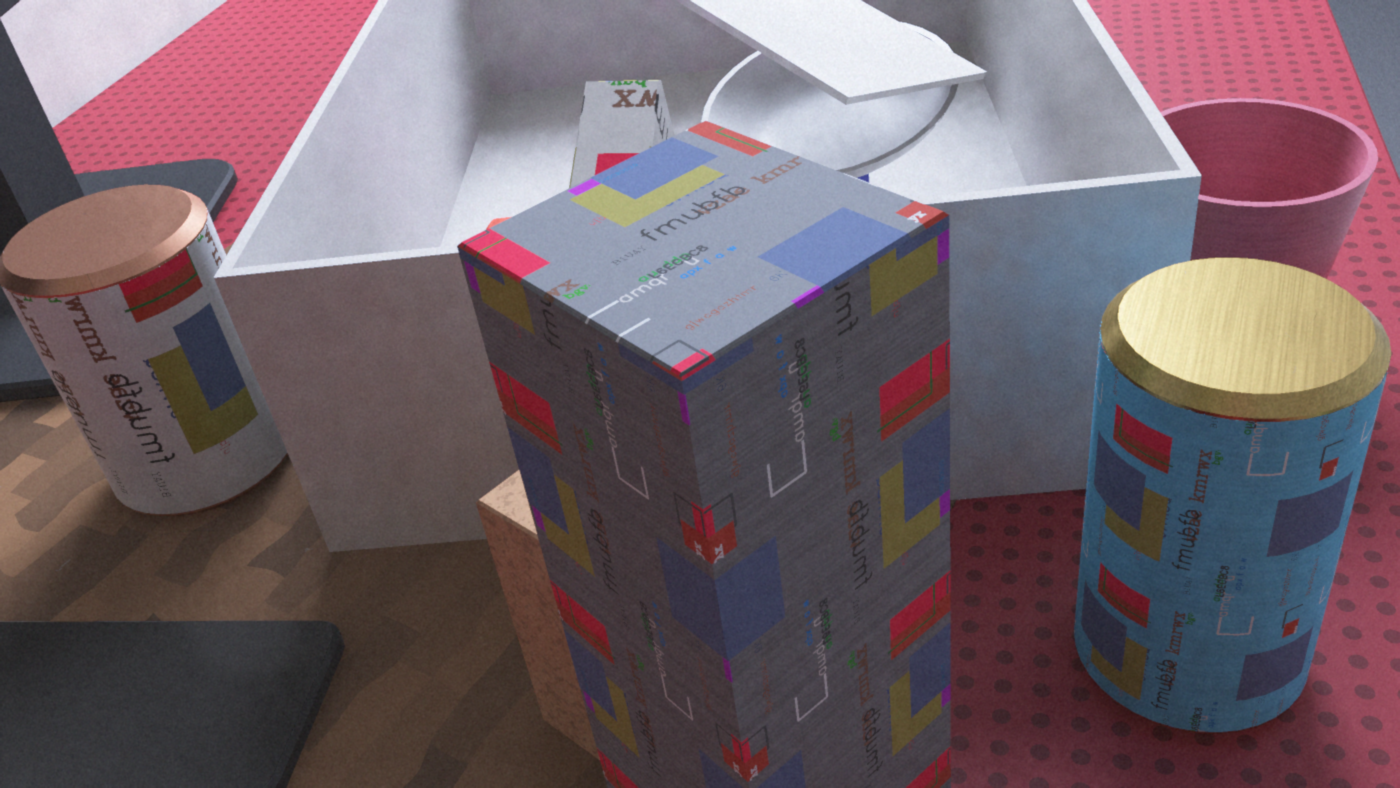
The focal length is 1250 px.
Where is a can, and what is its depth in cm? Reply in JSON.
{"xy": [144, 346], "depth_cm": 43.9}
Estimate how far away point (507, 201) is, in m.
0.66
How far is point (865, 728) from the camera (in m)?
0.28
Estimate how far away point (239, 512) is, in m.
0.49
